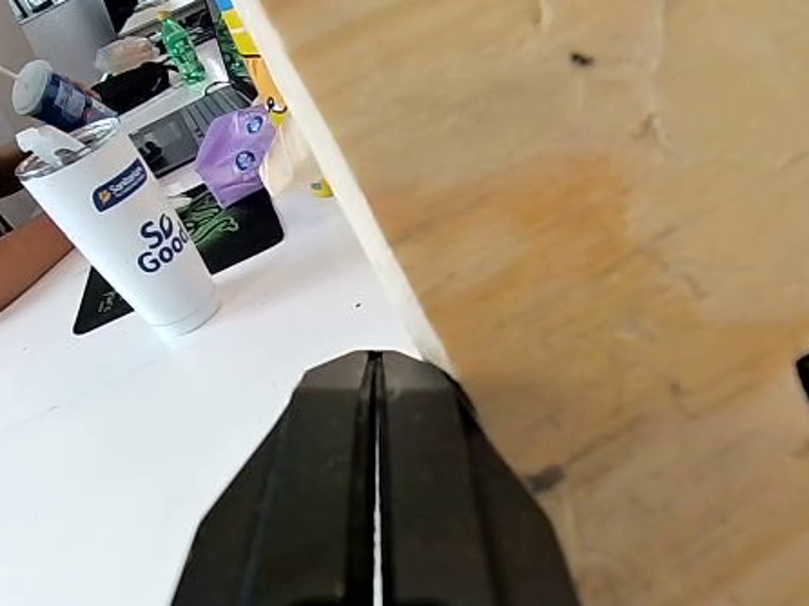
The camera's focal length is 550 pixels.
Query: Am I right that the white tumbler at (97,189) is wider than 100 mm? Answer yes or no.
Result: no
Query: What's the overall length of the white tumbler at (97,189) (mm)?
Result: 171 mm
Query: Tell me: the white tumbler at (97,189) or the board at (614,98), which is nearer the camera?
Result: the board
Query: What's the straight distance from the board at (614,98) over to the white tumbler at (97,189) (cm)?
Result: 41.1 cm
